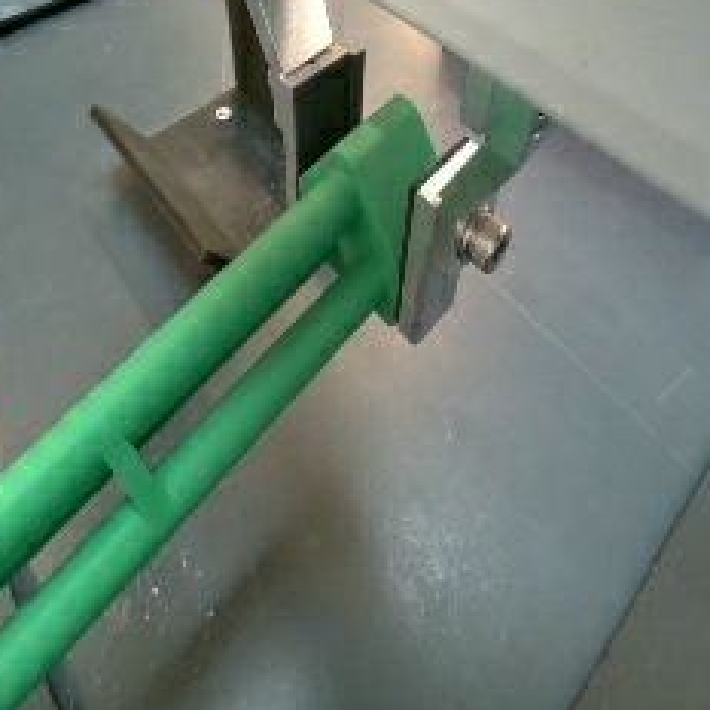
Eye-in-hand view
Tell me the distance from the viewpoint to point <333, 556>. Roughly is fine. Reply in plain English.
That's 201mm.
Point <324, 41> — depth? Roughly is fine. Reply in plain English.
Depth: 130mm.
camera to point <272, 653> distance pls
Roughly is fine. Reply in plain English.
I'd estimate 183mm.
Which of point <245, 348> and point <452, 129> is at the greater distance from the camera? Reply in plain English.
Point <452, 129> lies farther out.
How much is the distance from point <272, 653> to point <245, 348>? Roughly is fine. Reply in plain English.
My estimate is 111mm.
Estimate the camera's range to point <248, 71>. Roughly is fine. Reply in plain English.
Maybe 312mm.
